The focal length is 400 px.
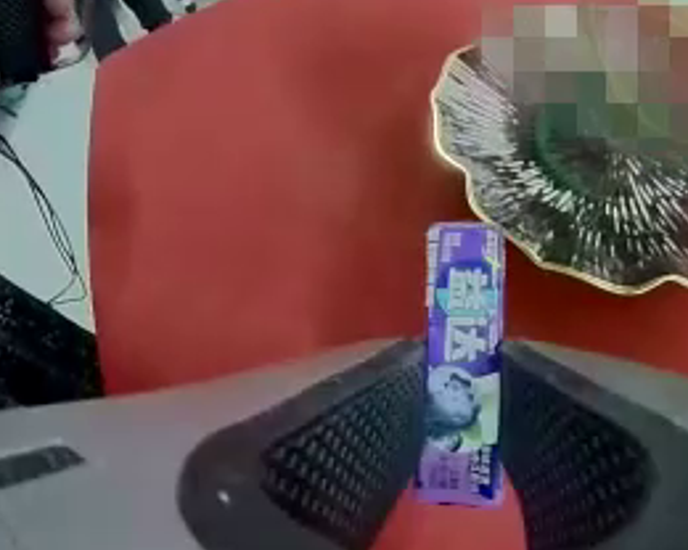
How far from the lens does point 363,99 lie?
319 mm

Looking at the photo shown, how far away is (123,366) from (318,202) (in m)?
0.178

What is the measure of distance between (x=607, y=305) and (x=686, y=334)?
5.2 cm

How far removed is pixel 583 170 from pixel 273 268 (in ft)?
0.703

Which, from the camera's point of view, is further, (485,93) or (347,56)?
(347,56)

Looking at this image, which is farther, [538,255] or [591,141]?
[591,141]

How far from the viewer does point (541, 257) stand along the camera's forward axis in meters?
0.176

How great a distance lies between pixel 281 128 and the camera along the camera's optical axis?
33.1 cm

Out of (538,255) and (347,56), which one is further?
(347,56)

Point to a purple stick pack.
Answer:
(461, 360)

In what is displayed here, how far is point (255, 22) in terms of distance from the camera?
16.28 inches

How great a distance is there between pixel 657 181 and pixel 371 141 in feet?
0.690

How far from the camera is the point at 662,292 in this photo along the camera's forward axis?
0.193 metres

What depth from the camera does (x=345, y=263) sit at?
0.877 feet

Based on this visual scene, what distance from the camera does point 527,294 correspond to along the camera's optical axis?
0.730 ft

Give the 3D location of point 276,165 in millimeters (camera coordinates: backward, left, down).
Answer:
(-316, 55, -83)

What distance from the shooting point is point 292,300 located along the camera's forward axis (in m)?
0.268

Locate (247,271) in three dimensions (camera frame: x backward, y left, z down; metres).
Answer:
(-0.286, 0.065, -0.002)
